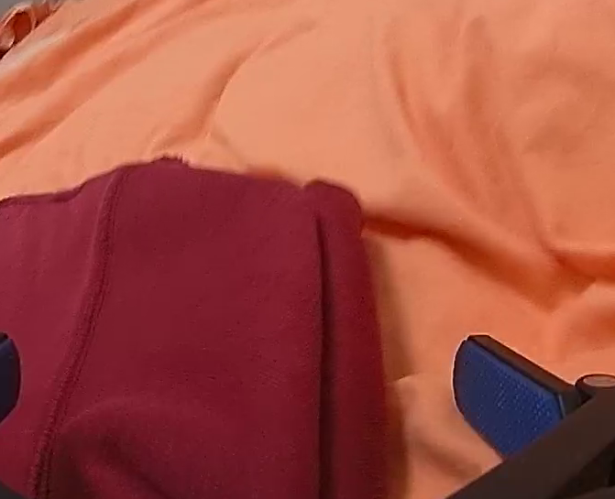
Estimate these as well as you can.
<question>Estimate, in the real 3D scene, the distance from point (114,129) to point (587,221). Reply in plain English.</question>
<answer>It's about 11 inches.</answer>
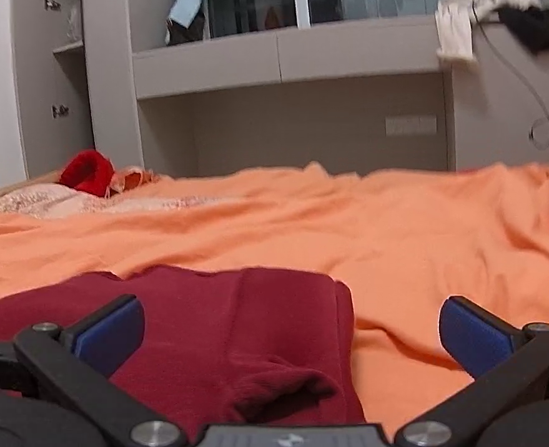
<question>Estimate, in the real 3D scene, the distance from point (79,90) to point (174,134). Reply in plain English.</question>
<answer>It's about 24 inches.</answer>
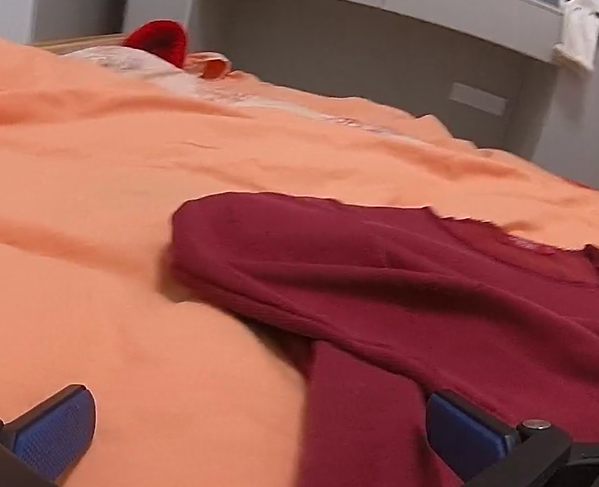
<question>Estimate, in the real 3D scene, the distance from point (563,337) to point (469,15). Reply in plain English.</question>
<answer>It's about 65 inches.</answer>
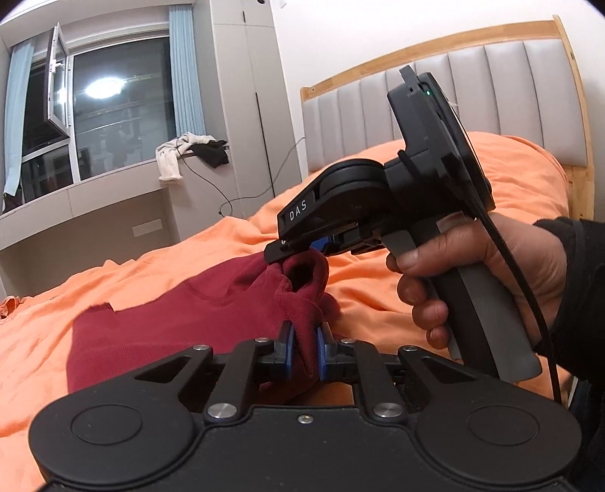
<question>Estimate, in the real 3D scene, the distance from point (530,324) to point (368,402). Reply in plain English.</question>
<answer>It's about 5 inches.</answer>
